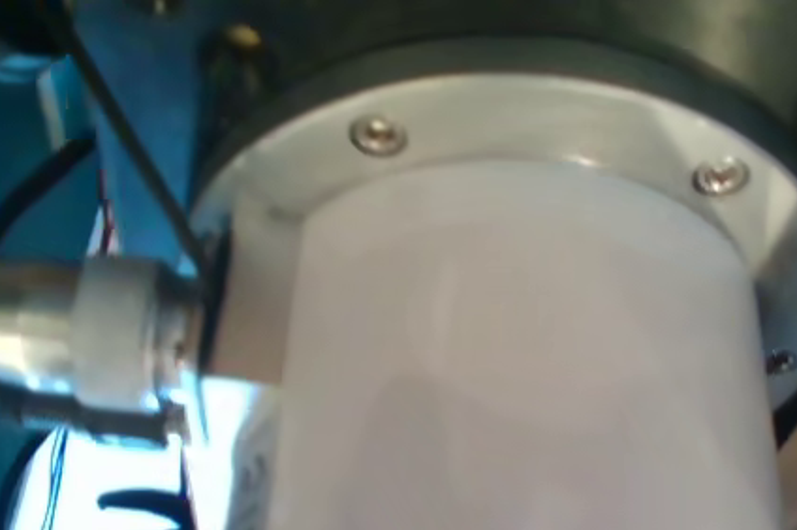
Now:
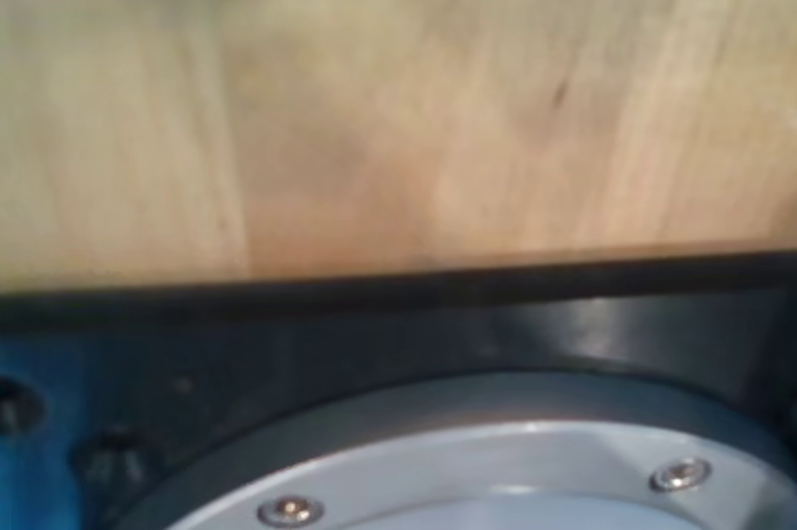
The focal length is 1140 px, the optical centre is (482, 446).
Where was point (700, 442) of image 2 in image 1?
[743, 141]
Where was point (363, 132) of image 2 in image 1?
out of view
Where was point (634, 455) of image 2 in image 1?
[683, 143]
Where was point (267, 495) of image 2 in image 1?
[361, 111]
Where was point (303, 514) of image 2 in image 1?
[389, 142]
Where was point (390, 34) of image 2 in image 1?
out of view
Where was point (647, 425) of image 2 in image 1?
[701, 113]
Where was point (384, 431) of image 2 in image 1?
[472, 69]
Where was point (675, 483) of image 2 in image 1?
[716, 187]
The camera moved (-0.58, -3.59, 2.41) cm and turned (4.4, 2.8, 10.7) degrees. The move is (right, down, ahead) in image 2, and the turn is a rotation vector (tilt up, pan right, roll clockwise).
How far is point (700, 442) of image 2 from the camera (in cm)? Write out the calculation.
Match in image 1: (743, 141)
Lens distortion: small
With the camera's turn undone = (743, 141) rotated by (-4.4, -2.8, -10.7) degrees = (630, 198)
Parallax in y = 198 - 442 = -244 px
Pixels from centre = 198 - 446 = -248 px
Depth = (focal length * move down - pixels from centre * move ahead) / parallax = (1140 * (-3.59) - (-248) * 2.41) / (-244) = (-4092.6 - (-597.68)) / (-244) = -3494.92 / (-244) = 14.3 cm
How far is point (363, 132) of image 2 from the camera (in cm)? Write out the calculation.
Match in image 1: out of view, so can't triangulate
Depth ~ 11.6 cm
